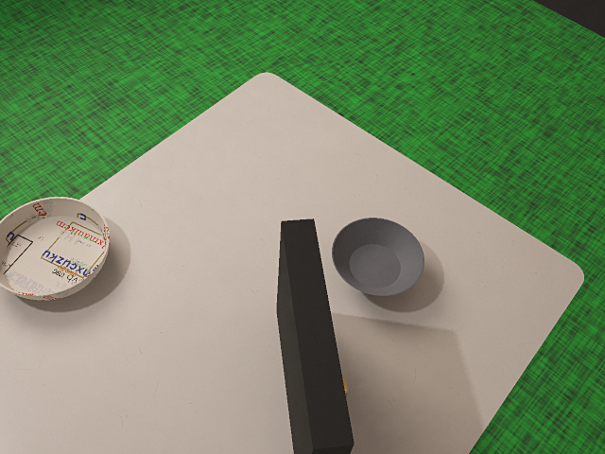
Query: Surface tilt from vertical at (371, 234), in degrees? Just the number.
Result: 46
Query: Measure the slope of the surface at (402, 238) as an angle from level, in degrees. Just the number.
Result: 46
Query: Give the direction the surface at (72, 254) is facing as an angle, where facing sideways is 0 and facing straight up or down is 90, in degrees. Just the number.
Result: 90
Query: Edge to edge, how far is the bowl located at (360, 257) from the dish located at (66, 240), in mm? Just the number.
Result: 209
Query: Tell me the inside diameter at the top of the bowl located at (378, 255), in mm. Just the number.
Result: 87
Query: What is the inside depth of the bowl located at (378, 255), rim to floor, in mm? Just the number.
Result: 19
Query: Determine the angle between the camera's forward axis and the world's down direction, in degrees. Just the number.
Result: 36
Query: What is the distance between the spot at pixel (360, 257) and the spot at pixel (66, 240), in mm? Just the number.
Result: 288
